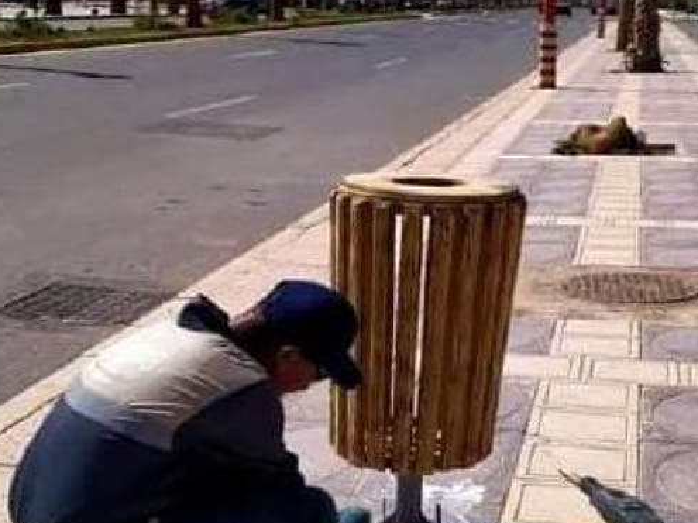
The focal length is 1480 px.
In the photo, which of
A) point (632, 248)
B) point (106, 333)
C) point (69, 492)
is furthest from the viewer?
point (632, 248)

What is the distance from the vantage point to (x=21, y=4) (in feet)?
247

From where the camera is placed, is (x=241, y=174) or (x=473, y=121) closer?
(x=241, y=174)

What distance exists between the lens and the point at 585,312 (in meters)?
6.82

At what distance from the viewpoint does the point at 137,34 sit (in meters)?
37.9

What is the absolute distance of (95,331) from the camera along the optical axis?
6.50 m

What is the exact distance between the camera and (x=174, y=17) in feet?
182

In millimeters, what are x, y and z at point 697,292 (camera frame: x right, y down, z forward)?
(1711, 152, 7286)

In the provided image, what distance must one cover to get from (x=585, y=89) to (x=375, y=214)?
69.6ft

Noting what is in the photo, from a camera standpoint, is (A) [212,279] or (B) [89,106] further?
(B) [89,106]

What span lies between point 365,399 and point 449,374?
0.75 feet

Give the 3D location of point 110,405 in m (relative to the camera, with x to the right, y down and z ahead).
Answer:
(-0.47, 0.28, 2.92)

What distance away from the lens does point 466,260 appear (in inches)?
142

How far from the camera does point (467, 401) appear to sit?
3792 millimetres

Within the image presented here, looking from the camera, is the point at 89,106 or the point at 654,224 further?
the point at 89,106

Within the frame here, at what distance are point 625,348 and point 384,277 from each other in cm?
270

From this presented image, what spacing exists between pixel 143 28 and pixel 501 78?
56.0ft

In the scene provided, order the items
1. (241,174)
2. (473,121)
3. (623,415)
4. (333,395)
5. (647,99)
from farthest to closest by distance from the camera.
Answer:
(647,99)
(473,121)
(241,174)
(623,415)
(333,395)

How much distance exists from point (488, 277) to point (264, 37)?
39.4m

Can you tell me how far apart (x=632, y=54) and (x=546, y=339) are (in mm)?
24422

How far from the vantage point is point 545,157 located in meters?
13.6

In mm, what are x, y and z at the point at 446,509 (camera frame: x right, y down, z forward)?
(277, 705, 4225)

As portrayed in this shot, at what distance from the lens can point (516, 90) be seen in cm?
2373
